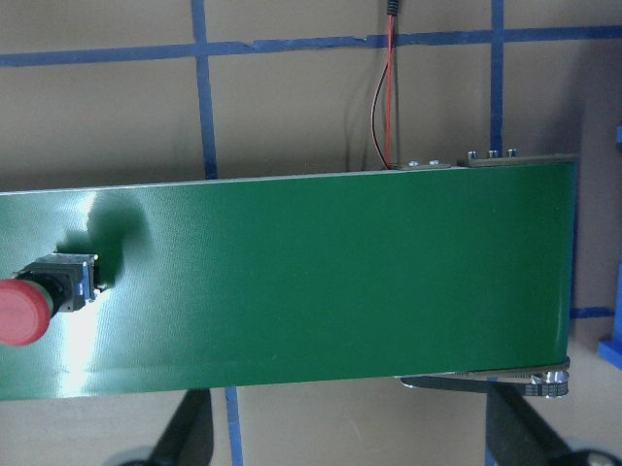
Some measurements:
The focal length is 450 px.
1. Can you tell how much farther the camera is from the spot at pixel (594, 123) than from the spot at pixel (253, 342) in metres?
0.052
2. Tell me: the spot at pixel (473, 98) or the spot at pixel (555, 243), which is nearer the camera?
spot at pixel (555, 243)
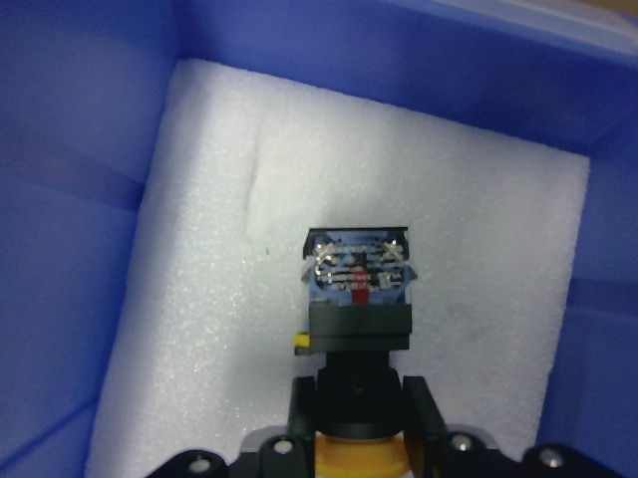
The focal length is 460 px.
3. Tell me: the spot at pixel (478, 461) or the spot at pixel (379, 374), which is nearer the camera?
spot at pixel (478, 461)
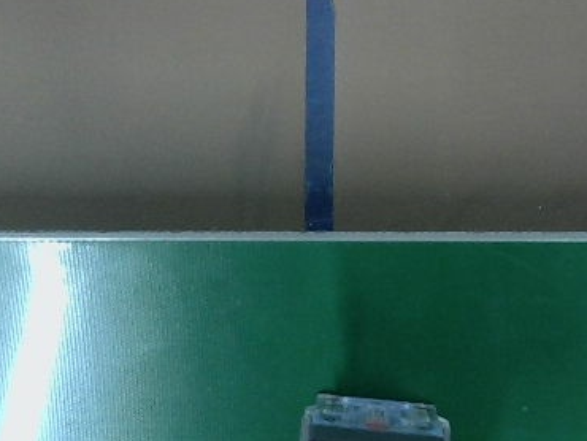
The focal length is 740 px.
4. Tell me: the spot at pixel (478, 314) or the spot at pixel (335, 81), which is nearer the camera?
spot at pixel (478, 314)
